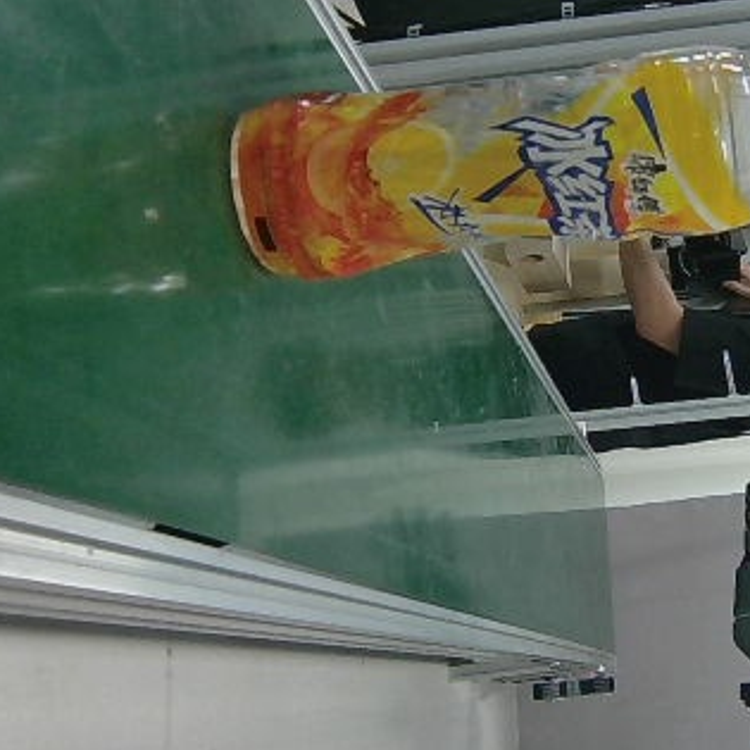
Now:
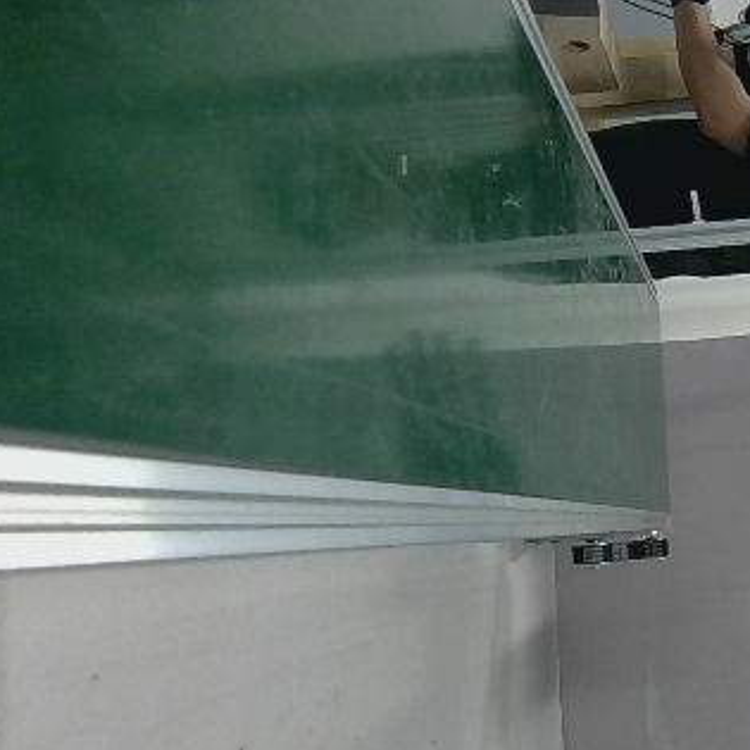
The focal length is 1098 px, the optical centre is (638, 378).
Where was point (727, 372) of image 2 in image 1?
[664, 532]
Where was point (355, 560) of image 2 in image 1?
[365, 687]
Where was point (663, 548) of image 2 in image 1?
[609, 685]
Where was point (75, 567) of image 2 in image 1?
[338, 625]
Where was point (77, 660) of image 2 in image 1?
[203, 739]
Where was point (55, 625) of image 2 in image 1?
[193, 713]
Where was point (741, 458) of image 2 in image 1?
[678, 606]
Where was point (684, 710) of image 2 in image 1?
out of view
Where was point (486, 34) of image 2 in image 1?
[477, 329]
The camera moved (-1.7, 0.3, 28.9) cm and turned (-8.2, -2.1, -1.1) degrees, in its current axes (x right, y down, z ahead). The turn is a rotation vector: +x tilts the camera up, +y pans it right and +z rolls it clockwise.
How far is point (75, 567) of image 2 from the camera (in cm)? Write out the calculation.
Same point in image 1: (338, 625)
Lens distortion: small
With the camera's turn undone = (338, 625) rotated by (8.2, 2.1, 1.1) degrees = (384, 457)
Parallax in x = 384 - 75 = 309 px
Pixels from centre = 384 - 638 = -254 px
Depth = (focal length × move right - pixels from centre × move ahead) / parallax = (1098 × (-1.7) - (-254) × 28.9) / 309 = (-1866.6 - (-7340.6)) / 309 = 5474 / 309 = 17.7 cm
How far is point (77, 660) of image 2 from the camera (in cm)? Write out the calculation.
Same point in image 1: (203, 739)
Lens distortion: small
With the camera's turn undone = (203, 739) rotated by (8.2, 2.1, 1.1) degrees = (258, 560)
Parallax in x = 258 - 77 = 181 px
Pixels from centre = 258 - 638 = -380 px
Depth = (focal length × move right - pixels from centre × move ahead) / parallax = (1098 × (-1.7) - (-380) × 28.9) / 181 = (-1866.6 - (-10982)) / 181 = 9115.4 / 181 = 50.4 cm
